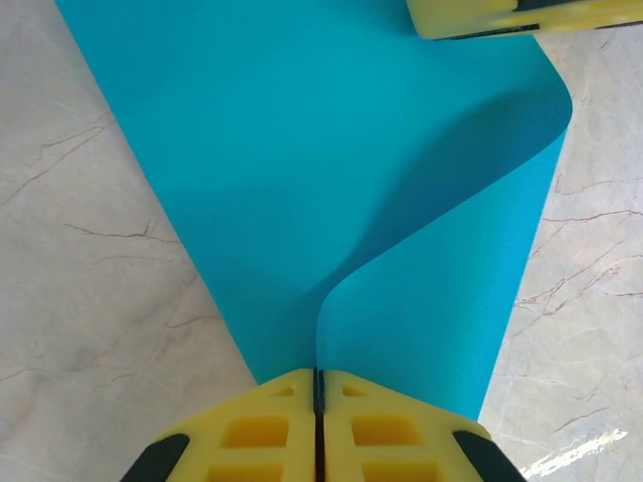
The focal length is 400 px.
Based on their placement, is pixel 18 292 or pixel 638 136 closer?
pixel 18 292

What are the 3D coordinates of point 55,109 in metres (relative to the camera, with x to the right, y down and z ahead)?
(-0.055, -0.028, 0.083)

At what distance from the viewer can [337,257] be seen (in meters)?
0.094

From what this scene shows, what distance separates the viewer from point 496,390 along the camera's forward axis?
108 millimetres

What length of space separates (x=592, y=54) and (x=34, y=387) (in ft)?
0.525

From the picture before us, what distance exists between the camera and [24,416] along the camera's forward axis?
0.087 metres

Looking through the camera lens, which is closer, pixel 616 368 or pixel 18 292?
pixel 18 292

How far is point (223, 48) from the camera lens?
0.275ft

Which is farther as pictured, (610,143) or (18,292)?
(610,143)

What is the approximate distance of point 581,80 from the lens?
104 mm

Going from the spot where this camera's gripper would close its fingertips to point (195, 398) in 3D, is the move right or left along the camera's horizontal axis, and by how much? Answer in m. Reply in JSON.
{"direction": "left", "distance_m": 0.030}

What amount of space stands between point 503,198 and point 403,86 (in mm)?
39

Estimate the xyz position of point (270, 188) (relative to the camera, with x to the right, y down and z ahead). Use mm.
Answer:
(-10, -12, 89)

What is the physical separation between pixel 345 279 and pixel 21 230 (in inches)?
2.84

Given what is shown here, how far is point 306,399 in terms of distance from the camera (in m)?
0.074

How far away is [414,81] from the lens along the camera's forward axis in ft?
0.308

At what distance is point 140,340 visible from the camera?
0.296 ft

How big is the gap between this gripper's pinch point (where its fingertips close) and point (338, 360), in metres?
0.008

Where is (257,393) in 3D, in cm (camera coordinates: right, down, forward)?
(-1.1, 2.9, 7.6)

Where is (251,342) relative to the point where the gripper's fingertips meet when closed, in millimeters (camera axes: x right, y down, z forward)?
(-16, -11, 0)

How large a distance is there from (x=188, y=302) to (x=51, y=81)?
55 mm

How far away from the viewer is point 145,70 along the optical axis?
0.082 m

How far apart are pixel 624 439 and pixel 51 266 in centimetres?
16.3

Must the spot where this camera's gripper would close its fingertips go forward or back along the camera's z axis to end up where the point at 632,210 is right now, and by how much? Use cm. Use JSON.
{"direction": "forward", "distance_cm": 1.8}
